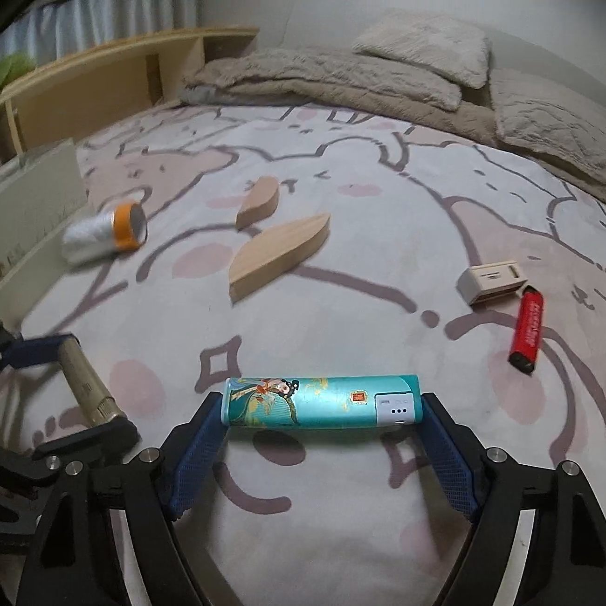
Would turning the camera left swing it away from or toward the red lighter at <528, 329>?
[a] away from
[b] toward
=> a
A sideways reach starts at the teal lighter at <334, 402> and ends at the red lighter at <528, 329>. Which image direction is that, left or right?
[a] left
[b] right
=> b
